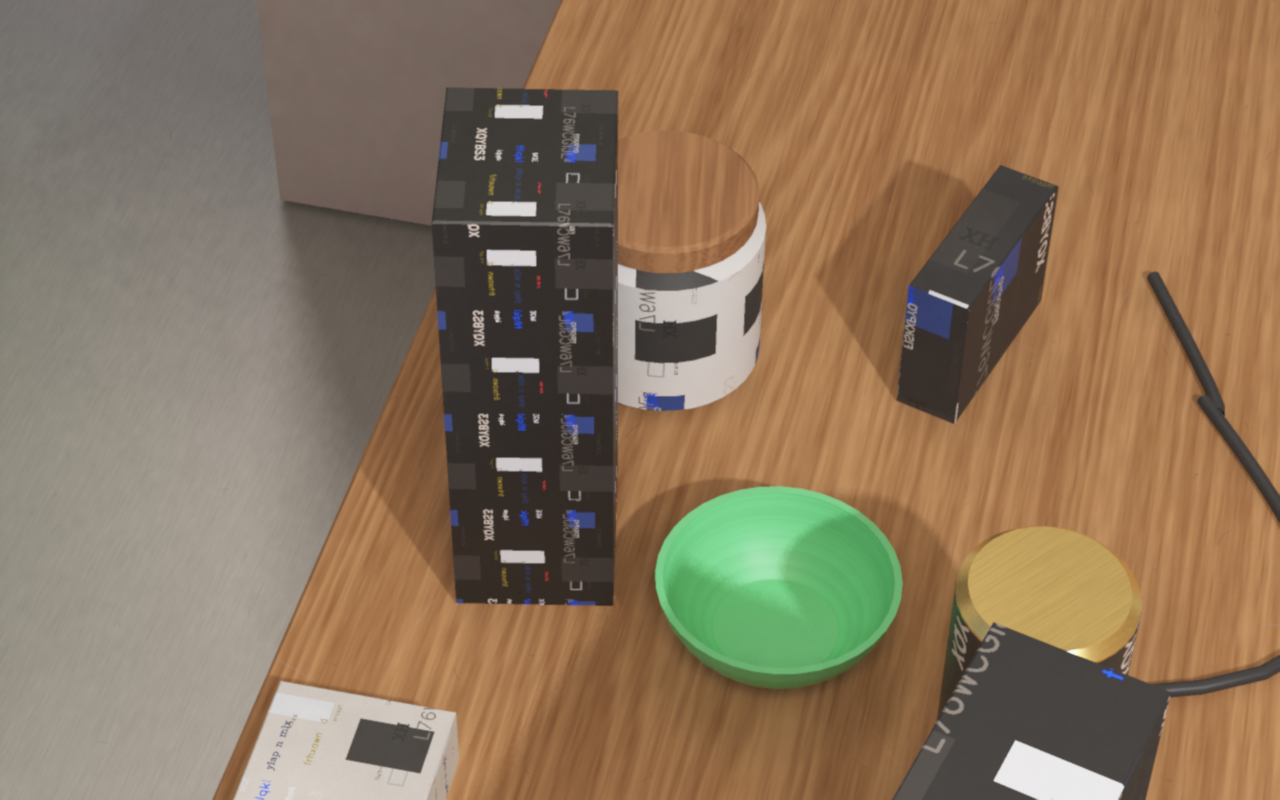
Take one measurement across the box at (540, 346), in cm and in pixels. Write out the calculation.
True size: about 6.6 cm
Edges: (439, 346), (617, 346)
Size in pixels = 617 - 439 = 178 px
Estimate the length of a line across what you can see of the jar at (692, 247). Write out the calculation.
True size: about 11.9 cm
Edges: (692, 133), (692, 407)
Size in pixels = 407 - 133 = 274 px
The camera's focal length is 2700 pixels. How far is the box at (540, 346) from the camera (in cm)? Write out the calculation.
Depth = focal length * true size / size in pixels = 2700 * 6.6 / 178 = 100.1 cm
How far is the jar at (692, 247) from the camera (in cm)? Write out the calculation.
Depth = focal length * true size / size in pixels = 2700 * 11.9 / 274 = 117.3 cm
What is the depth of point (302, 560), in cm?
218.8
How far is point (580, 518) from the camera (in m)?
1.068
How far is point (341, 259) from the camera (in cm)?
244.0
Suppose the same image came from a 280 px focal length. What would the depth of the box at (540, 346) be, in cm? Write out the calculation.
Depth = focal length * true size / size in pixels = 280 * 6.6 / 178 = 10.4 cm
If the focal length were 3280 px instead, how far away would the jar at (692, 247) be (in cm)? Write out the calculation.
Depth = focal length * true size / size in pixels = 3280 * 11.9 / 274 = 142.5 cm
